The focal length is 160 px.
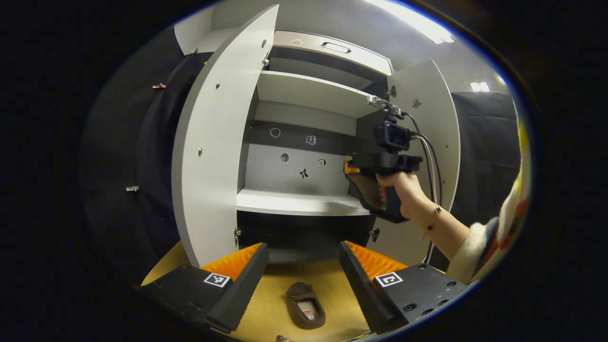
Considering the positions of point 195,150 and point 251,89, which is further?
point 251,89

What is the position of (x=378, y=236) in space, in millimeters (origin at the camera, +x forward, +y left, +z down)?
(436, -259, 246)

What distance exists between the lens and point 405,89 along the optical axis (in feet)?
1.162

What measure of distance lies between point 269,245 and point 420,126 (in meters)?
0.663

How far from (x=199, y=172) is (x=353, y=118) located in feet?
2.430

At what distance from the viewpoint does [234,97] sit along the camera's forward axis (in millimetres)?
228

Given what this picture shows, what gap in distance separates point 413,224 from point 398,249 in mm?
105

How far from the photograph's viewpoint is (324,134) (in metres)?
0.683

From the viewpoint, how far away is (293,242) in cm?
52.5

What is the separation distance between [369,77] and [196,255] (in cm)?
84.6

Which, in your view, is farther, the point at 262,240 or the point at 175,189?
the point at 262,240

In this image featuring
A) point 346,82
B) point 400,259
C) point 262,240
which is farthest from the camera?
point 346,82

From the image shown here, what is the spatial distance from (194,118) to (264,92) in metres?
0.513

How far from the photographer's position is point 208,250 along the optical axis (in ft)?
0.571

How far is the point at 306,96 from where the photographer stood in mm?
545

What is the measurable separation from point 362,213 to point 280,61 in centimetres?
75.9

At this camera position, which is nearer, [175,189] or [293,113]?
[175,189]

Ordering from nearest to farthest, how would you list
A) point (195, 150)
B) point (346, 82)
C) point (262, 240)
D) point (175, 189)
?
point (175, 189), point (195, 150), point (262, 240), point (346, 82)

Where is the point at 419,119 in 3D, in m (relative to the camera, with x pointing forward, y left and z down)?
(0.323, -0.342, -0.181)

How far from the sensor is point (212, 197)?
0.207 m

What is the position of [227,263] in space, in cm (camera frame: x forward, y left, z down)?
(9.3, 6.3, 8.5)

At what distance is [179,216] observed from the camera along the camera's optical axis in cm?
12.1

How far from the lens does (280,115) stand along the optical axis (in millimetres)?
637
